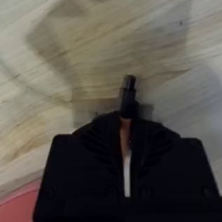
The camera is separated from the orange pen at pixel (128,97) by 20 cm.
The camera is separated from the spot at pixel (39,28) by 18 cm.
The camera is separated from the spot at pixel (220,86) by 19 cm.
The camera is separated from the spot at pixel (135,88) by 19 cm.
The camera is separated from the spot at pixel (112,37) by 18 cm.
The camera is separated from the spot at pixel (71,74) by 19 cm.
